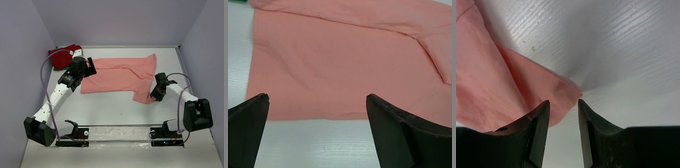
The remaining forward travel before the fingers are even with the shirt at [351, 57] is 0.204 m.
Measured left/right from the fingertips, the shirt at [351, 57] sits 0.066 m right.
